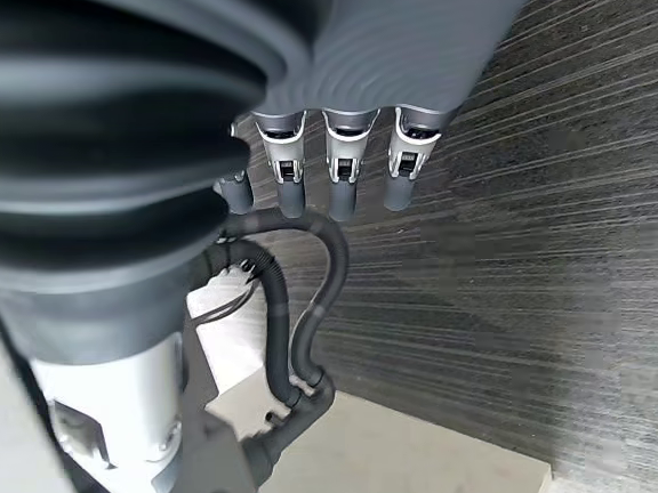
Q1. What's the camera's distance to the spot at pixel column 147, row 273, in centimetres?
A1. 5.7 centimetres

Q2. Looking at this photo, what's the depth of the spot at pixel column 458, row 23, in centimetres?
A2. 8.2 centimetres

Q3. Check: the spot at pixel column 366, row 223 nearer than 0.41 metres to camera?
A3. No

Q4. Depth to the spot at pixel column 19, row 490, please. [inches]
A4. 6.5 inches

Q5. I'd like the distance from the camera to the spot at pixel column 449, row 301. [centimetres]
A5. 76.3 centimetres

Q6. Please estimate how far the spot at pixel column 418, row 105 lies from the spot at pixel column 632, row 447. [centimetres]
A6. 79.1 centimetres

